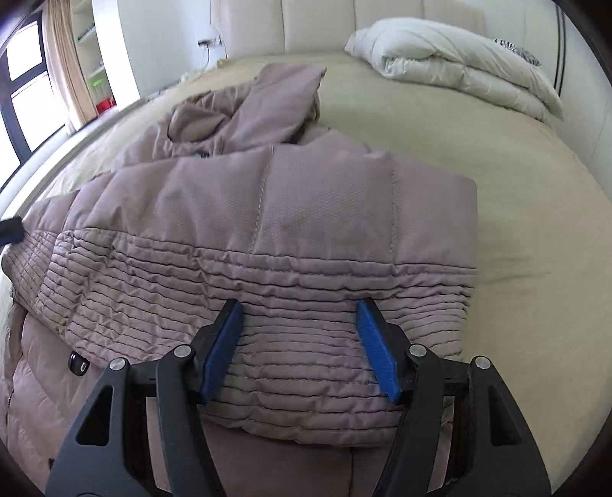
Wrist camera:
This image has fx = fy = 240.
[INFO] depth reading for the spot at pixel (329, 363): 95 mm.
[INFO] the spot at pixel (354, 374) depth: 91 mm.
[INFO] viewer distance to the spot at pixel (366, 174): 120 mm.
[INFO] deeper object, the spot at pixel (116, 263) vs the spot at pixel (367, 327): The spot at pixel (116, 263).
[INFO] distance camera to the spot at pixel (301, 159): 125 mm.
[INFO] the spot at pixel (260, 237) depth value: 116 mm.
[INFO] Distance (the spot at pixel (260, 237), the spot at pixel (301, 159)): 49 mm.
